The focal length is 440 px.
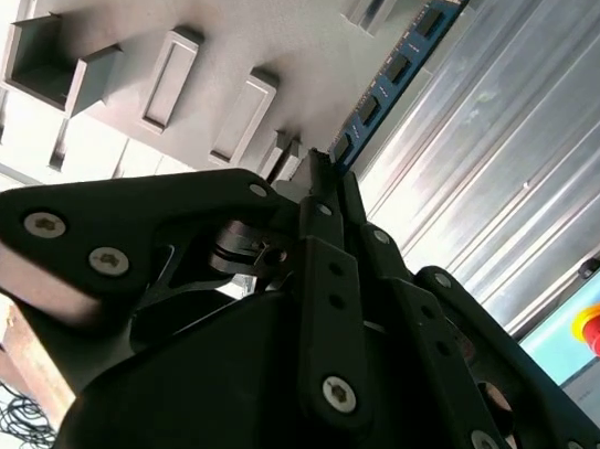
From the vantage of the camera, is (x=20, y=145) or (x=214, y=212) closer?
(x=214, y=212)

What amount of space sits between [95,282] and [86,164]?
0.803ft

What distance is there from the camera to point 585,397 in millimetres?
349

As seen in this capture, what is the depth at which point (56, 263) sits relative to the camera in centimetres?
7.0

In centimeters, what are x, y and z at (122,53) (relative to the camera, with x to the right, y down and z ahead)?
(-10.0, -9.6, 24.1)

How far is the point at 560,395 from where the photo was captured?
0.098 metres

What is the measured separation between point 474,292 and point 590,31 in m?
0.187

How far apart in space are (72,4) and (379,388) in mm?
250

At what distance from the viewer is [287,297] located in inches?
3.58

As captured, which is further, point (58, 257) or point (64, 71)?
point (64, 71)

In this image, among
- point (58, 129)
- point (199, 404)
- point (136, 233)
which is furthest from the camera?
point (58, 129)

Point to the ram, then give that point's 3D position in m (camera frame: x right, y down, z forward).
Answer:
(395, 70), at (0.034, -0.056, 0.156)

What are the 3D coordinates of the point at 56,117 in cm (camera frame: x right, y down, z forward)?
(-15.2, -6.7, 26.8)

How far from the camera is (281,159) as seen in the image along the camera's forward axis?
25.7 centimetres

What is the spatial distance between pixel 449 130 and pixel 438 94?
0.081ft

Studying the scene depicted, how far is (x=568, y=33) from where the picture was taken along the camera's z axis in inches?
9.40

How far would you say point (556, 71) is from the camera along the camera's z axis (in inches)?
9.82

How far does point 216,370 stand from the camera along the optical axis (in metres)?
0.069
